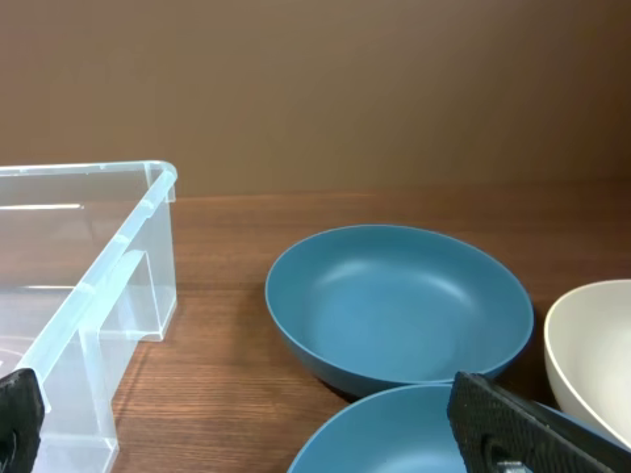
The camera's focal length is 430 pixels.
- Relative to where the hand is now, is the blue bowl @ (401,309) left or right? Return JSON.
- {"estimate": "right"}
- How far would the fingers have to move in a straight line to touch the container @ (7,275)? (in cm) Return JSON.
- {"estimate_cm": 44}
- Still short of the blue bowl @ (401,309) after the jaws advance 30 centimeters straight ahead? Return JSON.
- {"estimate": false}
